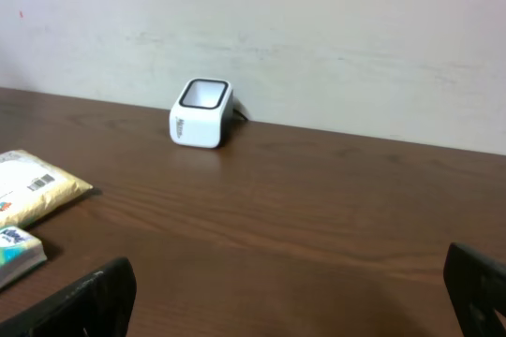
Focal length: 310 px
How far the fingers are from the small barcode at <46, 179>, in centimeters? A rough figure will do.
37
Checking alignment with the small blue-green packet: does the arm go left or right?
left
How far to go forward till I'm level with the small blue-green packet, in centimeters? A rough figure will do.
14
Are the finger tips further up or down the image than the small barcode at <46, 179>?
down
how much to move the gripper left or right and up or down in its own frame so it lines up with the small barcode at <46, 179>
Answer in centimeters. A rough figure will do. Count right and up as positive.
-28, -9
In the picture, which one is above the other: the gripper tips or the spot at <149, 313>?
the gripper tips
